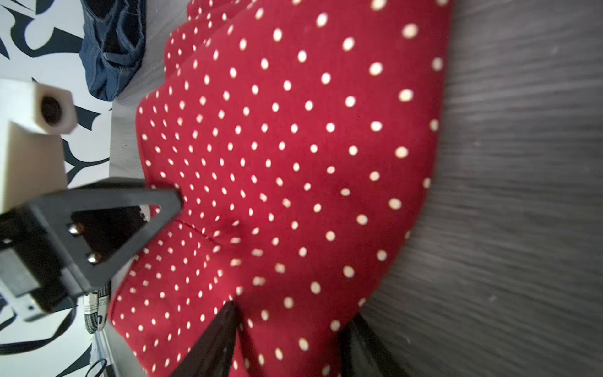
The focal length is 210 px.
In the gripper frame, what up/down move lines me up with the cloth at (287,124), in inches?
up: 2.7

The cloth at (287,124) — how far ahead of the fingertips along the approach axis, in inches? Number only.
1.5

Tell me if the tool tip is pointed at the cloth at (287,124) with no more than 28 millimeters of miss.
No

